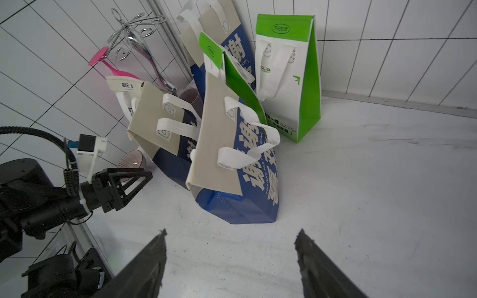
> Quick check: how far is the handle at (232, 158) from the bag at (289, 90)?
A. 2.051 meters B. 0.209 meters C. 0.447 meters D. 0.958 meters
B. 0.209 meters
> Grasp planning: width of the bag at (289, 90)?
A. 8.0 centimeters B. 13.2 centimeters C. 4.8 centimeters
B. 13.2 centimeters
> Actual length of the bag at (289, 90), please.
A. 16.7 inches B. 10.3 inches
B. 10.3 inches
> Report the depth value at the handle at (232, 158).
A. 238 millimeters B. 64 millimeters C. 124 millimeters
A. 238 millimeters
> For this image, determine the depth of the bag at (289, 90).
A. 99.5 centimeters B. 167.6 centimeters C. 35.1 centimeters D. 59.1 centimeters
C. 35.1 centimeters
